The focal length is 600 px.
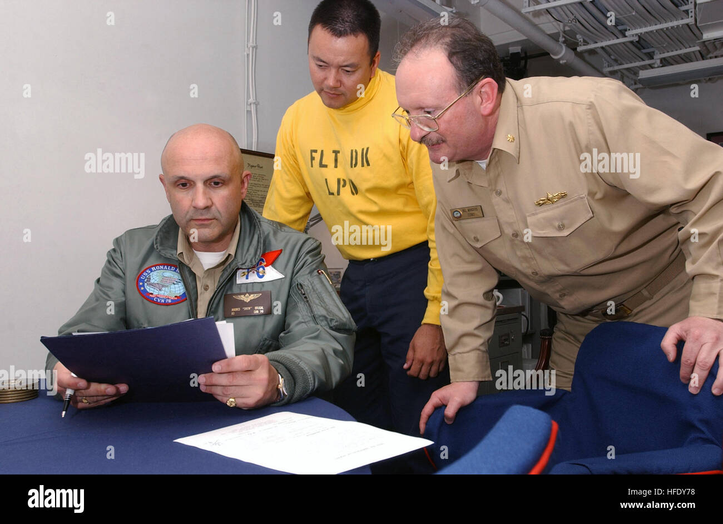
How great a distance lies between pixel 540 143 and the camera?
5.12 ft

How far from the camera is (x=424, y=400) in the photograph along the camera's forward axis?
79.3 inches

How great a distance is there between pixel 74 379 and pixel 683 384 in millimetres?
1136

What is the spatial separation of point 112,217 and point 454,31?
59.6 inches

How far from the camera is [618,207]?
1.55 m

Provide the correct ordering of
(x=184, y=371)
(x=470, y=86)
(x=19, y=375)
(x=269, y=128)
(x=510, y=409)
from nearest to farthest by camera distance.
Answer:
(x=510, y=409)
(x=184, y=371)
(x=470, y=86)
(x=19, y=375)
(x=269, y=128)

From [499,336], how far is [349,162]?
84.8 inches

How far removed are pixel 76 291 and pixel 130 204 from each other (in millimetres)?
414

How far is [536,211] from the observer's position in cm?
160

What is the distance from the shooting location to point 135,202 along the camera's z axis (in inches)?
97.2

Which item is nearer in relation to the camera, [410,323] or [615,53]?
[410,323]

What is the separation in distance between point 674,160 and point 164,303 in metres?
1.26

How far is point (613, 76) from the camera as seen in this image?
19.1 feet

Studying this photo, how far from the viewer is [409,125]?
1.63 m

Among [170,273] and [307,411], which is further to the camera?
[170,273]

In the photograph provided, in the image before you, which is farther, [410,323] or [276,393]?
[410,323]

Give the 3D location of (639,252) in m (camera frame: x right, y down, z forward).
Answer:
(0.75, -0.03, 1.62)

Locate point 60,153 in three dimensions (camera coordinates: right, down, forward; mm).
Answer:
(-1089, -392, 2182)

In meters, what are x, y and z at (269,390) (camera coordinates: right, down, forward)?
(-0.18, 0.25, 1.19)

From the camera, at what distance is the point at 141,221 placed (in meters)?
2.48

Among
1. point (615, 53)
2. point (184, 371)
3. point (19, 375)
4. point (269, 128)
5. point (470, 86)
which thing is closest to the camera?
point (184, 371)

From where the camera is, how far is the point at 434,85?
4.94 ft

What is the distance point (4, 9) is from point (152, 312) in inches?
50.1
